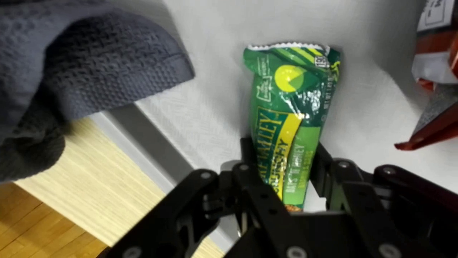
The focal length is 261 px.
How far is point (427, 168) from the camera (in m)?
0.174
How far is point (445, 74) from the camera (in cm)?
9.1
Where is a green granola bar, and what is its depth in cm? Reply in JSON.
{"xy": [296, 96], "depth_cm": 13.1}
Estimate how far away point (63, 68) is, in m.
0.139
